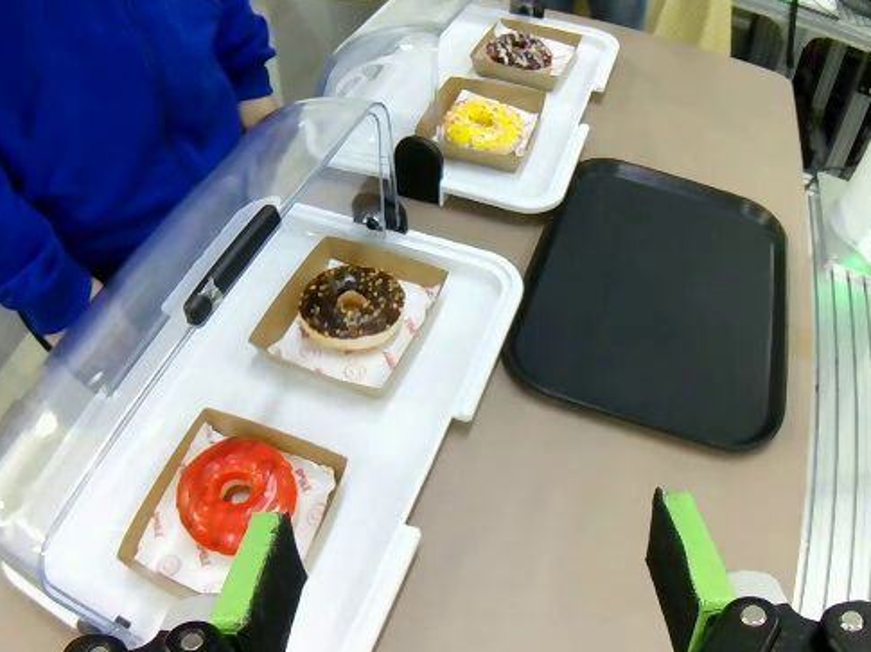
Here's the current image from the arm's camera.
Query: Any idea how wide the yellow donut at pixel (478, 123) is? Use a full sentence.
Result: For the yellow donut at pixel (478, 123), the width is 93 millimeters.
Query: What's the 3D distance the white tray at pixel (390, 435) to the chocolate donut at pixel (354, 302)? Use a full sentence.
Result: Measured point to point, the white tray at pixel (390, 435) and the chocolate donut at pixel (354, 302) are 127 millimeters apart.
Query: Depth estimate for the white tray at pixel (390, 435), please. Use a full sentence.
Result: The camera sees the white tray at pixel (390, 435) at a depth of 519 millimeters.
Query: the chocolate donut at pixel (354, 302) broader than 200 millimeters
(Y/N)
Result: N
Query: What's the depth to the red donut at pixel (246, 464)? Use a full sentence.
Result: The red donut at pixel (246, 464) has a depth from the camera of 463 millimeters.
Query: What is the true 3D distance from the black tray at pixel (652, 311) to the yellow donut at pixel (478, 123)? Use a full sentence.
Result: The segment joining the black tray at pixel (652, 311) and the yellow donut at pixel (478, 123) has a length of 304 millimeters.
